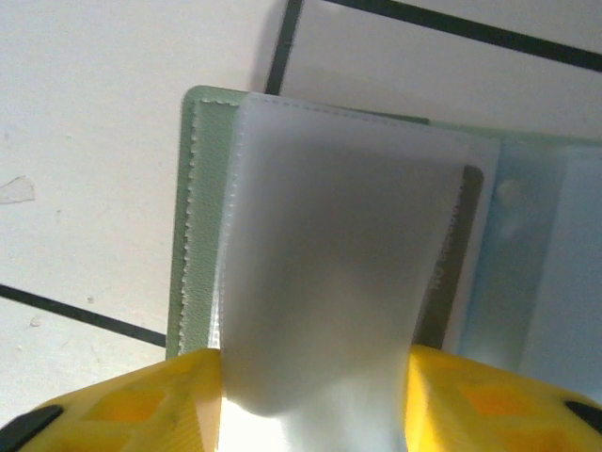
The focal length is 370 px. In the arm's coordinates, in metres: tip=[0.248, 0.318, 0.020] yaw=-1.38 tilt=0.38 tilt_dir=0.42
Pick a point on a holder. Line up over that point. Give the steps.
Holder: pixel (198, 236)
Spot straight below the gripper: (309, 367)
Error right in the image ≈ -0.027 m
Error up in the image ≈ 0.033 m
Image right, in the arm's axes = (cos(yaw), sin(yaw)) = (cos(-1.38), sin(-1.38)) = (0.190, -0.982)
Image up, in the arm's axes = (-sin(yaw), cos(yaw)) = (0.982, 0.190)
Move = error right × image right + error up × image up = -0.027 × (0.190, -0.982) + 0.033 × (0.982, 0.190) = (0.027, 0.033) m
Goal = tip + move = (0.248, 0.318) + (0.027, 0.033) = (0.275, 0.351) m
Distance to move = √(0.027² + 0.033²) = 0.043 m
Lined up already (within 0.02 m)? 0.043 ≥ 0.02, so no
